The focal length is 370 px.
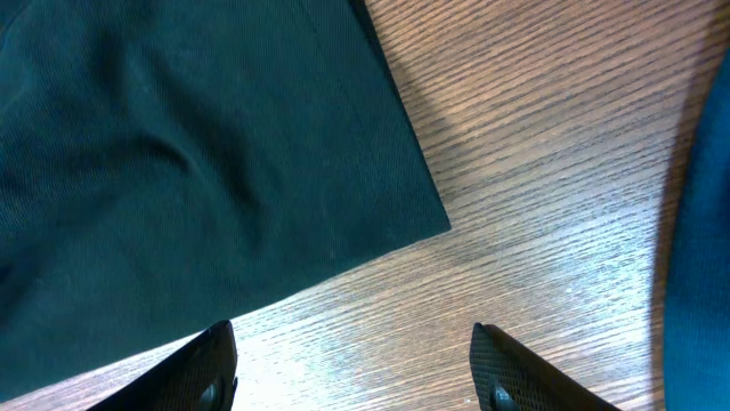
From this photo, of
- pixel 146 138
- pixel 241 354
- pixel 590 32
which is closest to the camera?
pixel 590 32

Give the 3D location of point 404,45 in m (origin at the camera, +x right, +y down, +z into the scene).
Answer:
(0.015, -0.058, 0.134)

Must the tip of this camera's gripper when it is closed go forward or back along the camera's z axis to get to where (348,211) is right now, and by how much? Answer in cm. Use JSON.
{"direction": "forward", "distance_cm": 5.5}

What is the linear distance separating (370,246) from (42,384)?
0.584 feet

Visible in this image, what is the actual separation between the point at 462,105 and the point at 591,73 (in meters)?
0.046

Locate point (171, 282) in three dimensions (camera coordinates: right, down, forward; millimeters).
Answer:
(-84, 35, 163)

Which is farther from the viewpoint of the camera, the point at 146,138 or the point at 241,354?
the point at 241,354

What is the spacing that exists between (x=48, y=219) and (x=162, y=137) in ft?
0.221

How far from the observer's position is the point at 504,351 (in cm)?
7.6

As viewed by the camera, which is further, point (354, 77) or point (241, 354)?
point (241, 354)

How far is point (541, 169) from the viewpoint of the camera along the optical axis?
14.1cm

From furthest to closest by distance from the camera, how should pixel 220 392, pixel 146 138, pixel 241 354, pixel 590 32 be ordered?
pixel 241 354 > pixel 146 138 > pixel 590 32 > pixel 220 392

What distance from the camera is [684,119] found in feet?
0.437

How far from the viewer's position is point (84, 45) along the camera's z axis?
0.464 ft

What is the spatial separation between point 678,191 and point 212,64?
18.3cm

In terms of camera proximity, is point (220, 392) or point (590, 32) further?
point (590, 32)

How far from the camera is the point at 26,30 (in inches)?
5.58

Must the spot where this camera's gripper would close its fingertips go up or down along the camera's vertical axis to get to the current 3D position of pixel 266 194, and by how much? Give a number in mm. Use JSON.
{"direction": "up", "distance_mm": 39}

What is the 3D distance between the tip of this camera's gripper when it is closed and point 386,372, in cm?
8.4

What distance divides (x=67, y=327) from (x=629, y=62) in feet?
0.855

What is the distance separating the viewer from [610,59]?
5.12 inches

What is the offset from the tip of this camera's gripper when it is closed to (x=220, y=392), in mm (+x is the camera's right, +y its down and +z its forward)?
(-32, 8, -12)

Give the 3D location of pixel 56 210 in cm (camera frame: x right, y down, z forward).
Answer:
(-13.2, 0.3, 15.9)

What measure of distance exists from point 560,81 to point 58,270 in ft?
0.736

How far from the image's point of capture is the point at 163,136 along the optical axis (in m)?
0.148

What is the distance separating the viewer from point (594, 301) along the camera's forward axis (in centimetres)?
15.2

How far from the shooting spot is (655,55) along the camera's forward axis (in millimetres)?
129
